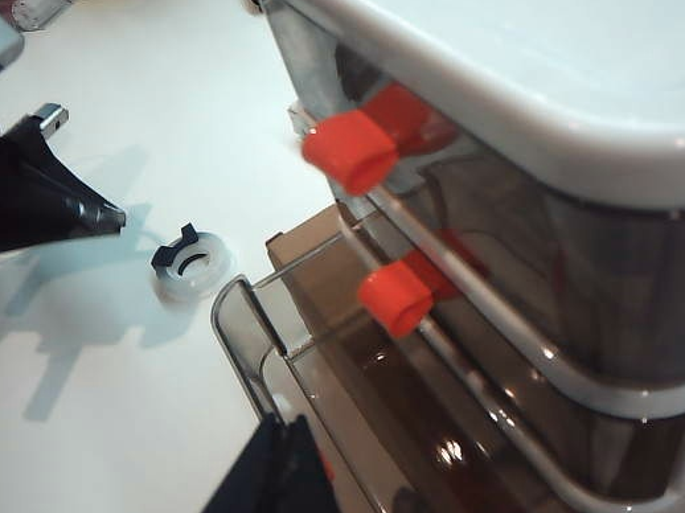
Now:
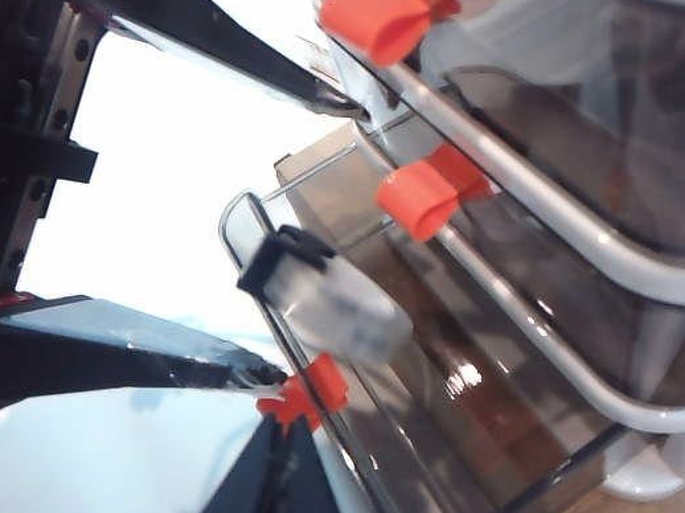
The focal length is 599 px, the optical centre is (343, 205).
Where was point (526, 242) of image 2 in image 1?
[494, 343]
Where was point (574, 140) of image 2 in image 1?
[520, 271]
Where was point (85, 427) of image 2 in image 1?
[76, 505]
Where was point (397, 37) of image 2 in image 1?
[369, 171]
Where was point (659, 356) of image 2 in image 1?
[613, 458]
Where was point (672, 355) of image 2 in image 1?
[624, 457]
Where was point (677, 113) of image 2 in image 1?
[595, 267]
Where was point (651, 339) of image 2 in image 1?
[604, 442]
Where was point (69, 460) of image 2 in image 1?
out of view
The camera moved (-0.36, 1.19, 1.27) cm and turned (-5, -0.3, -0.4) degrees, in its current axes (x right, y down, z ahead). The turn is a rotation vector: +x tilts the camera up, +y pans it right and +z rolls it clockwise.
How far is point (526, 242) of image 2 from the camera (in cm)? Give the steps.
In image 1: (494, 343)
Lens distortion: small
With the camera's turn undone = (494, 343) rotated by (5, 0.3, 0.4) degrees = (494, 290)
Disparity in y = 290 - 242 = 48 px
Pixels from centre = 290 - 205 = 85 px
Depth = (focal length × move down - pixels from centre × move ahead) / disparity = (599 × 1.19 - 85 × 1.27) / 48 = (712.81 - 107.95) / 48 = 604.86 / 48 = 12.6 cm
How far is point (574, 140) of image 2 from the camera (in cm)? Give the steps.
In image 1: (520, 271)
Lens distortion: small
With the camera's turn undone = (520, 271) rotated by (5, 0.3, 0.4) degrees = (522, 220)
Disparity in y = 220 - 140 = 80 px
Pixels from centre = 220 - 205 = 15 px
Depth = (focal length × move down - pixels from centre × move ahead) / disparity = (599 × 1.19 - 15 × 1.27) / 80 = (712.81 - 19.05) / 80 = 693.76 / 80 = 8.7 cm
